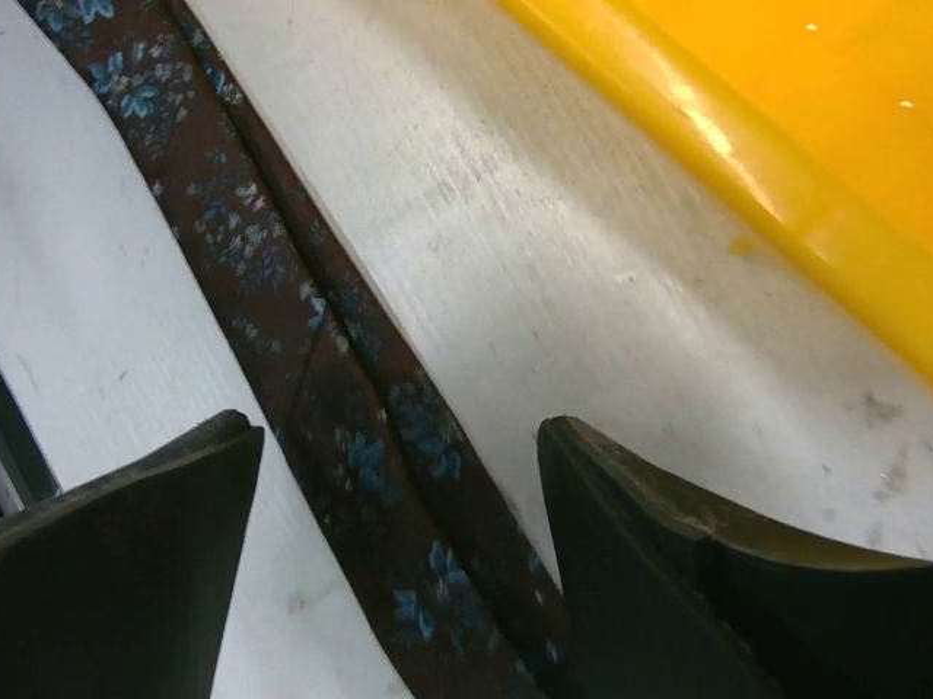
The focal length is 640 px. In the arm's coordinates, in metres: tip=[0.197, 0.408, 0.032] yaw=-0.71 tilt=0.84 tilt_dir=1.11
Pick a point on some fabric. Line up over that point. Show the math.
Fabric: pixel (451, 581)
Going straight down, the gripper lands at: (418, 412)
Gap right in the image ≈ 0.012 m
Gap up in the image ≈ -0.038 m
Image right, in the arm's axes = (cos(yaw), sin(yaw)) = (cos(-0.71), sin(-0.71)) = (0.758, -0.652)
Image up, in the arm's axes = (-sin(yaw), cos(yaw)) = (0.652, 0.758)
Move = gap right × image right + gap up × image up = 0.012 × (0.758, -0.652) + (-0.038) × (0.652, 0.758) = (-0.016, -0.037) m
New position = tip + move = (0.197, 0.408) + (-0.016, -0.037) = (0.181, 0.371) m
Length of the move = √((-0.016)² + (-0.037)²) = 0.040 m
Lined up to begin with (within 0.02 m)? 0.040 ≥ 0.02, so no
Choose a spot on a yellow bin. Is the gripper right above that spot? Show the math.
Yellow bin: pixel (840, 108)
Going straight down, the gripper lands at: (418, 412)
Gap right in the image ≈ 0.095 m
Gap up in the image ≈ 0.072 m
Image right, in the arm's axes = (cos(yaw), sin(yaw)) = (cos(-0.71), sin(-0.71)) = (0.758, -0.652)
Image up, in the arm's axes = (-sin(yaw), cos(yaw)) = (0.652, 0.758)
Move = gap right × image right + gap up × image up = 0.095 × (0.758, -0.652) + 0.072 × (0.652, 0.758) = (0.119, -0.007) m
New position = tip + move = (0.197, 0.408) + (0.119, -0.007) = (0.316, 0.401) m
Length of the move = √(0.119² + (-0.007)²) = 0.119 m
Lined up (within 0.02 m)? 0.119 ≥ 0.02, so no
